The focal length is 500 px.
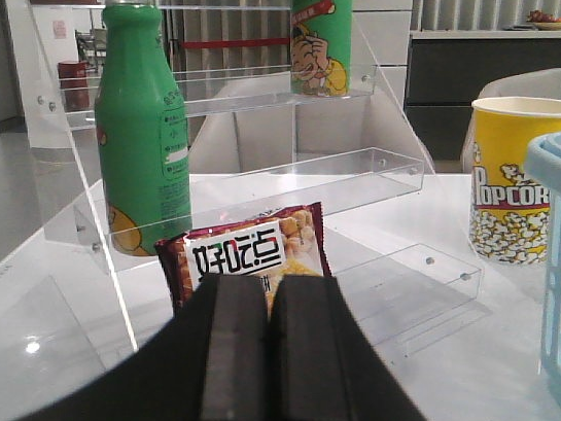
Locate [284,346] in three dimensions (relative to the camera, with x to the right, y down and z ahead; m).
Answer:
(0.001, 0.023, 0.086)

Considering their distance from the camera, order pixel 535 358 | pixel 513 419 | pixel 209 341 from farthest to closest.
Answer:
pixel 535 358 → pixel 513 419 → pixel 209 341

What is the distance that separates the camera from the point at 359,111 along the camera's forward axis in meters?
1.05

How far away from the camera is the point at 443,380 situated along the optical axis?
40.7 centimetres

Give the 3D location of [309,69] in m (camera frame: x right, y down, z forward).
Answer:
(0.030, -0.148, 0.528)

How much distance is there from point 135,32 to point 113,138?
0.243 ft

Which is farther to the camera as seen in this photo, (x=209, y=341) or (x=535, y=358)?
(x=535, y=358)

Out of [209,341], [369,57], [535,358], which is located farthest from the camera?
[369,57]

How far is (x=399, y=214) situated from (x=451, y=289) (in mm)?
223

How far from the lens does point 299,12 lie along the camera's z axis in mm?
514

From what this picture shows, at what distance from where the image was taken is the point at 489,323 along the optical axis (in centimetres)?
48.2

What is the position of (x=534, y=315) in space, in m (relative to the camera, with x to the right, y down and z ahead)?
(0.243, 0.100, 0.495)

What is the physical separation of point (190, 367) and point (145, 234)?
0.30 meters

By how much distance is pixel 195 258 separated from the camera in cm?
35.1

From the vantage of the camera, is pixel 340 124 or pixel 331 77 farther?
pixel 340 124

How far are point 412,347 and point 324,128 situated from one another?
2.345 feet

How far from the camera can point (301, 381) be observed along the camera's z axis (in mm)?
77

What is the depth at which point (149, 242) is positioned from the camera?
0.37m

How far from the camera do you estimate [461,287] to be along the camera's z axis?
0.54m

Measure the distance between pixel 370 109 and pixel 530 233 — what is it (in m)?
0.53

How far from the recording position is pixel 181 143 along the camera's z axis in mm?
372

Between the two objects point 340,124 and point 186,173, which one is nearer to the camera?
point 186,173

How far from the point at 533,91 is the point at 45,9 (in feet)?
3.23
